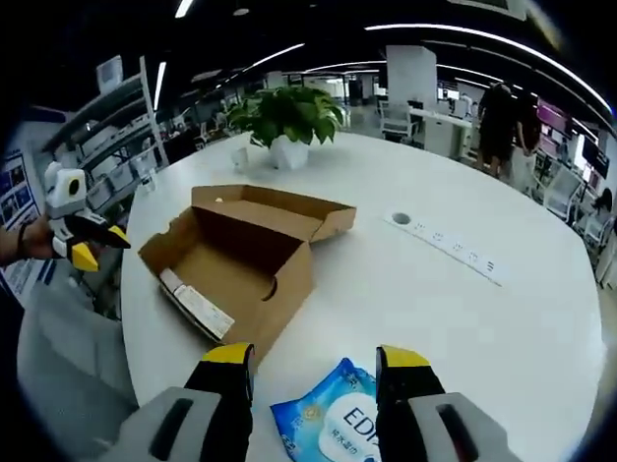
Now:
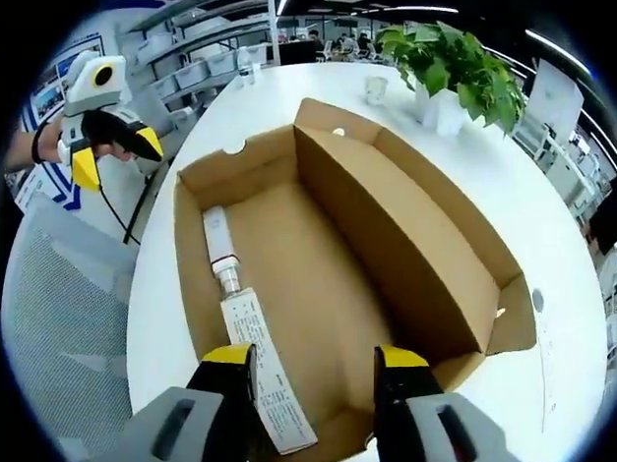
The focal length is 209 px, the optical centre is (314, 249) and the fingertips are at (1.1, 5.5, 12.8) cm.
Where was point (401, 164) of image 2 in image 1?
[262, 201]
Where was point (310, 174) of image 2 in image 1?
[210, 230]
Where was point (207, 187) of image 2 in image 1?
[156, 258]
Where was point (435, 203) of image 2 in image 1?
[286, 210]
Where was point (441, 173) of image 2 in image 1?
[287, 193]
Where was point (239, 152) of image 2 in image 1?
[168, 231]
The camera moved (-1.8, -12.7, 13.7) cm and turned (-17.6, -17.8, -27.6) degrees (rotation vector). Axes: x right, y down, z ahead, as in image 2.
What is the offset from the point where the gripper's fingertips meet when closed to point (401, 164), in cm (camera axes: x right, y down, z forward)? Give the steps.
In image 1: (262, 201)
Lens distortion: too large to triangulate
Depth ≈ 27.1 cm
Right of the camera ≈ 12.8 cm
Down from the camera ≈ -12.6 cm
Offset = (right, down, depth) − fingertips = (12.8, -12.6, 27.1) − (1.1, 5.5, 12.8) = (11.7, -18.1, 14.3) cm
Between the fingers? no
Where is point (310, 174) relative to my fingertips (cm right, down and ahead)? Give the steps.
In image 1: (210, 230)
Lens distortion: too large to triangulate
Depth ≈ 24.3 cm
Right of the camera ≈ -0.5 cm
Down from the camera ≈ -9.2 cm
Offset = (right, down, depth) − fingertips = (-0.5, -9.2, 24.3) − (1.1, 5.5, 12.8) = (-1.6, -14.7, 11.5) cm
Between the fingers? no
